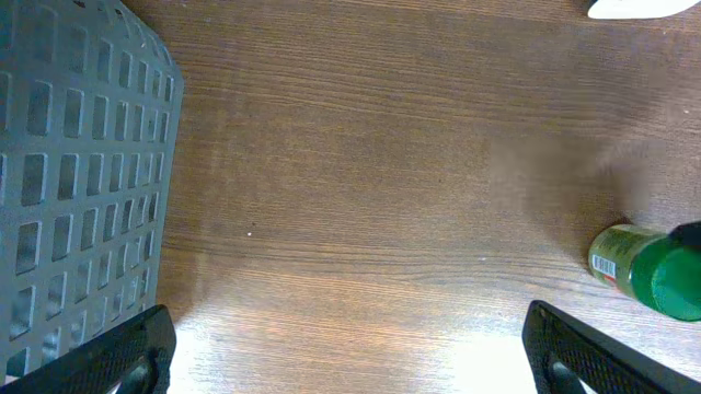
- How far do I shift left or right to line up with the jar at x=646, y=268?
- 23.8 cm right
- How far in front of the end effector tip, along its axis, is the jar at x=646, y=268?
- 16.0 cm
